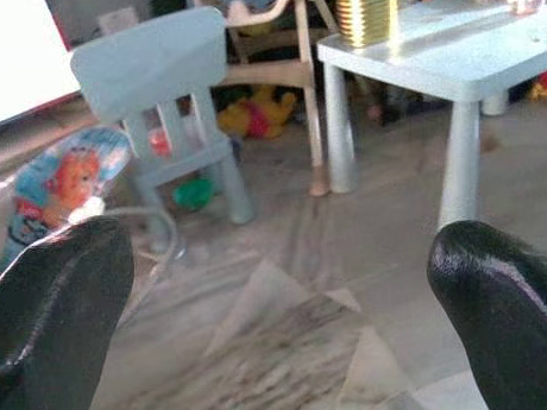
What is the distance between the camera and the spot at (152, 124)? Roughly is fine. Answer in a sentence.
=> The estimated depth of the spot at (152, 124) from the camera is 47in.
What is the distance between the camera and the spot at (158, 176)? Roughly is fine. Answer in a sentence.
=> The estimated depth of the spot at (158, 176) from the camera is 48in.
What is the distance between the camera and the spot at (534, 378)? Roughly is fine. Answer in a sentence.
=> The estimated depth of the spot at (534, 378) from the camera is 3in.
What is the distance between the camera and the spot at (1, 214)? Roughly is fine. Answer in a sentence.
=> The estimated depth of the spot at (1, 214) from the camera is 49in.
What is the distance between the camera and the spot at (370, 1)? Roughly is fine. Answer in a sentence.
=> The estimated depth of the spot at (370, 1) from the camera is 44in.
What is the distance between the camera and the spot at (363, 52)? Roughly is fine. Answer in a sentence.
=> The estimated depth of the spot at (363, 52) from the camera is 44in.
